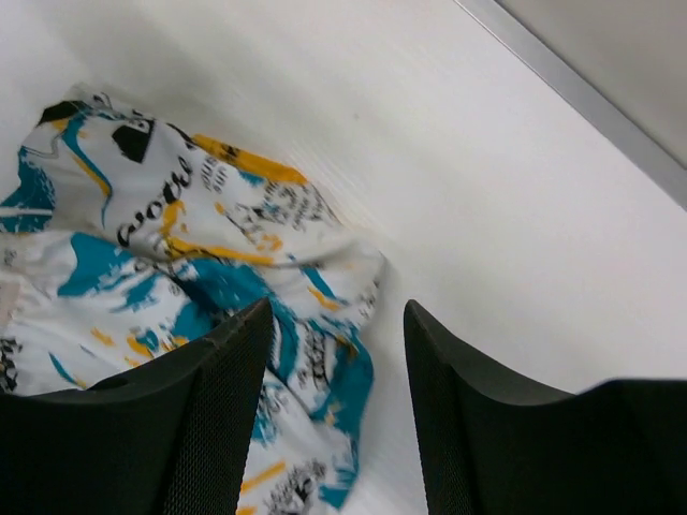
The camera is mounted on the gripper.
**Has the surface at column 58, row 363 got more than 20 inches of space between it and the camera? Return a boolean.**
false

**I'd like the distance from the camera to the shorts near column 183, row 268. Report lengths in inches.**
around 8.7 inches

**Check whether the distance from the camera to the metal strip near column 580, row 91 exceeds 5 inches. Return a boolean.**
true

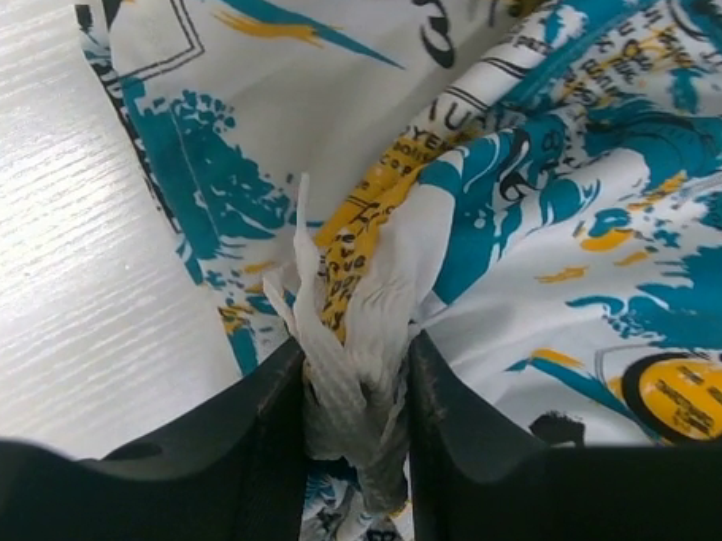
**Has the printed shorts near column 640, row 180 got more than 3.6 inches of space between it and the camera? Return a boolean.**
true

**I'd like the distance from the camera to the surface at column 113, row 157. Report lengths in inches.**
around 7.2 inches

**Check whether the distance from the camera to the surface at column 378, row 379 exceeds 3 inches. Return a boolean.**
true

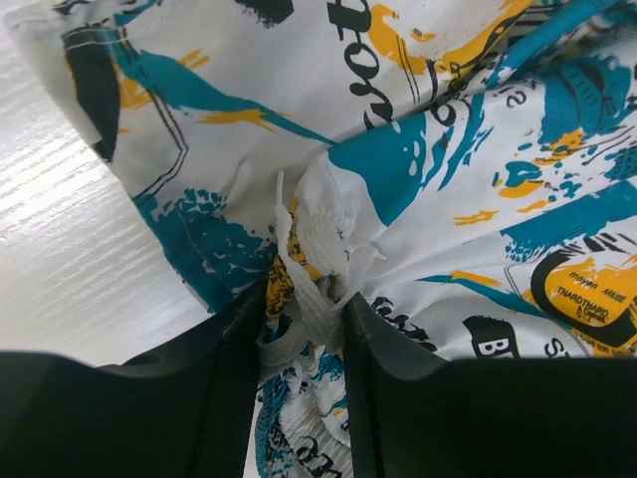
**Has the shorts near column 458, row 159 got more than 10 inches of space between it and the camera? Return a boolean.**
false

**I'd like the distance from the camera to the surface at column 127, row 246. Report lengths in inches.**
around 5.5 inches

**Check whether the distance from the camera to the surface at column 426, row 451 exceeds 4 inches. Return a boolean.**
false

